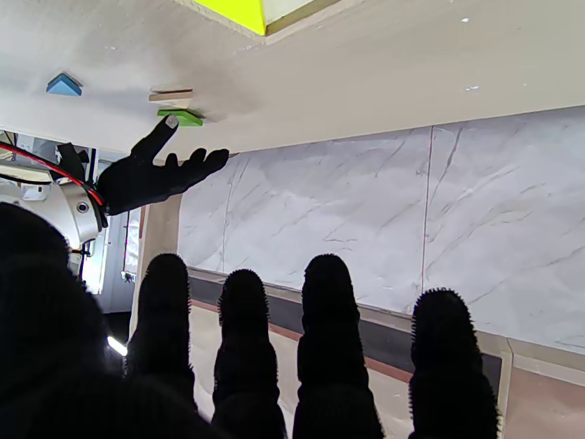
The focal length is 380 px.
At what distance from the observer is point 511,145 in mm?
517

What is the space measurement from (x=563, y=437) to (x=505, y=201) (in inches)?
10.81

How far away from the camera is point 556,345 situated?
1.549ft

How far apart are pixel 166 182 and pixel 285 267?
35.4cm

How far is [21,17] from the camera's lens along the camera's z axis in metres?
0.295

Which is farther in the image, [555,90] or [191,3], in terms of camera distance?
[555,90]

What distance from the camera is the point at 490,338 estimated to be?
0.516 metres

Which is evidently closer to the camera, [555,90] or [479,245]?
[555,90]

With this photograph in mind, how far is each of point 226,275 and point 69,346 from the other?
32.65 inches

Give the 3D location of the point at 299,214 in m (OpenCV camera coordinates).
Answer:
(0.011, -0.009, 0.740)

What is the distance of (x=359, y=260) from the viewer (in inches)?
25.68

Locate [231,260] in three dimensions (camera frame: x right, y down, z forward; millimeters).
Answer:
(-142, 95, 863)

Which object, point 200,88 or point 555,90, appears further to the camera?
point 200,88

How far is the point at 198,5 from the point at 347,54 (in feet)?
0.460

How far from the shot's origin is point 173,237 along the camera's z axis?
3.368 feet

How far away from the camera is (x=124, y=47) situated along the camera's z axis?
0.342 meters

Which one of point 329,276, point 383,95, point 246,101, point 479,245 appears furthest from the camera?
point 479,245

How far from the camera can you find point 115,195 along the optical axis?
44.3cm

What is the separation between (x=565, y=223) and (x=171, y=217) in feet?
2.847

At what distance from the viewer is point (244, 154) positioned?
852mm

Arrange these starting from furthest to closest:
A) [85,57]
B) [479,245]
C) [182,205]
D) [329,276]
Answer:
1. [182,205]
2. [479,245]
3. [85,57]
4. [329,276]

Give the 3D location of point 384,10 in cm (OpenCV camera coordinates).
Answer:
(6.3, -14.4, 27.0)

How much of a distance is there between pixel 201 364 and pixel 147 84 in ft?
2.280
